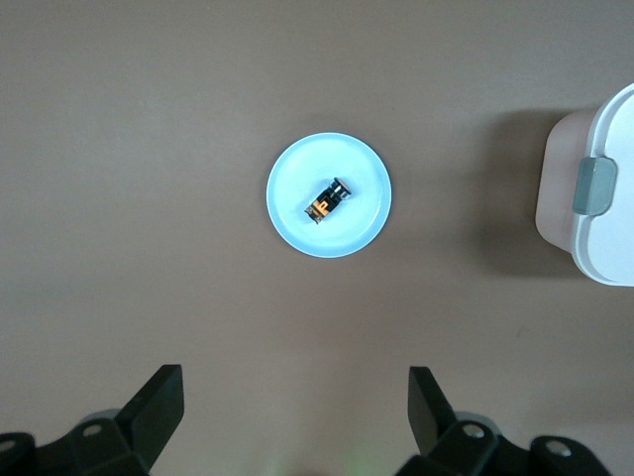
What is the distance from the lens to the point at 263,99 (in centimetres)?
55.7

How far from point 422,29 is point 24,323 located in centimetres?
77.7

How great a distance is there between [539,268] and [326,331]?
35.9 centimetres

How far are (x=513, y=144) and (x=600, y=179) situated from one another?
0.532 ft

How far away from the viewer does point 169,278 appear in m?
0.617

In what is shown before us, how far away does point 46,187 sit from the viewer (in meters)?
0.585

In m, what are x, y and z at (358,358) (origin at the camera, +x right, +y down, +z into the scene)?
(0.064, 0.196, 0.647)

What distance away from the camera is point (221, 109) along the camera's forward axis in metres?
0.560

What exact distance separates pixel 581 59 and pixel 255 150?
19.24 inches

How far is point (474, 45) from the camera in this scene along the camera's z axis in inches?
21.29

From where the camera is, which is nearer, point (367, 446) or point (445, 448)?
point (445, 448)

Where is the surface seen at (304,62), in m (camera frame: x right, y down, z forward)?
(-0.022, -0.256, 0.546)

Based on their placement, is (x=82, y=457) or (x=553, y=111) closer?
(x=82, y=457)

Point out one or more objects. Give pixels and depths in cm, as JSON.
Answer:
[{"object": "orange switch", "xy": [329, 199], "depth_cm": 55.1}, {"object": "plate", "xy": [296, 227], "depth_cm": 59.5}]

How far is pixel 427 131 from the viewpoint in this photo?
1.861ft

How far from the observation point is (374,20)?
0.534 meters

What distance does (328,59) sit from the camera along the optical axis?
1.789ft

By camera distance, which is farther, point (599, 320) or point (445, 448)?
point (599, 320)
